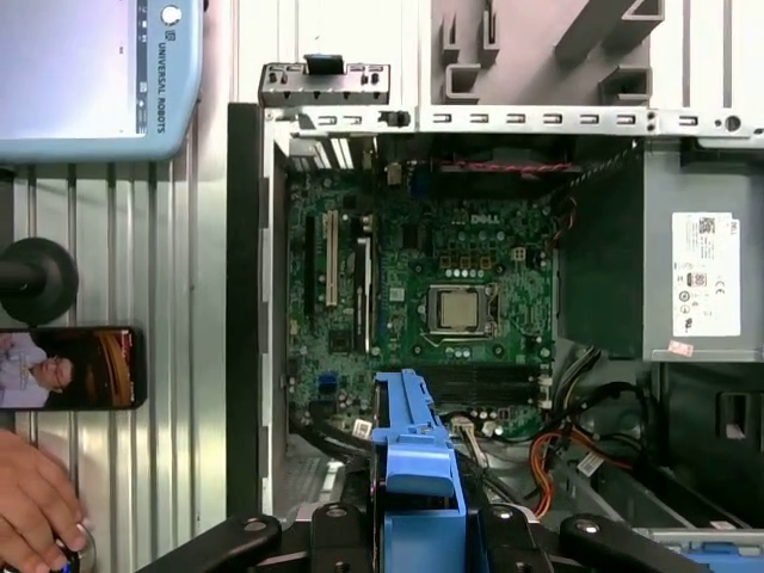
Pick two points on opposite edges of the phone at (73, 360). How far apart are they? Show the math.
Physical size ~ 7.8 cm
Endpoints: (73, 327), (73, 410)
Size in pixels = 410 - 327 = 83 px
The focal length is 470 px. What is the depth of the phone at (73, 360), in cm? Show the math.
Depth = focal length * physical size / size in pixels = 470 * 7.8 / 83 = 44.2 cm
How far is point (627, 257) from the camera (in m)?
0.316
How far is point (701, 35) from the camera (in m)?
0.451
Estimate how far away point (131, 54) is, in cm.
41.6
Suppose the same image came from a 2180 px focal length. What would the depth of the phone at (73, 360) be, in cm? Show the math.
Depth = focal length * physical size / size in pixels = 2180 * 7.8 / 83 = 204.9 cm
